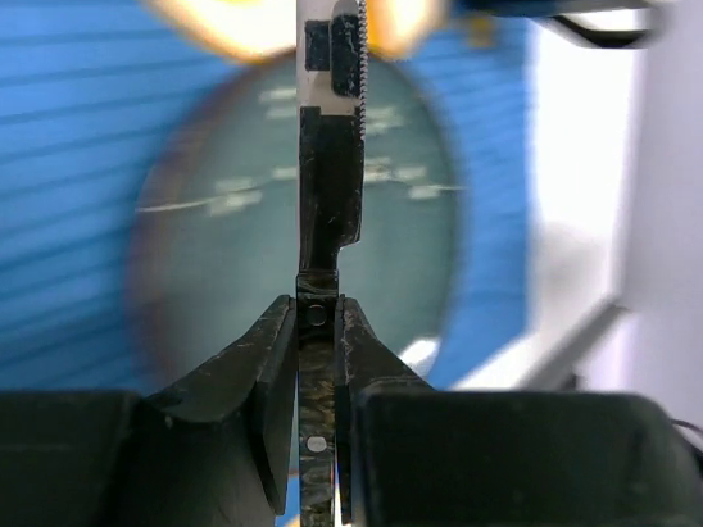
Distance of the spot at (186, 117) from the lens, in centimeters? 20.2cm.
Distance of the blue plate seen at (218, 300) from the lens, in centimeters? 22.1cm.
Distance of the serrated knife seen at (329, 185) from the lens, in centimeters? 12.5cm.
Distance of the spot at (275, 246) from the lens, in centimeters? 24.2cm.
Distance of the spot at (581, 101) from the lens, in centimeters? 50.2cm.
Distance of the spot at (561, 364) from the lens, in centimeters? 59.2cm.
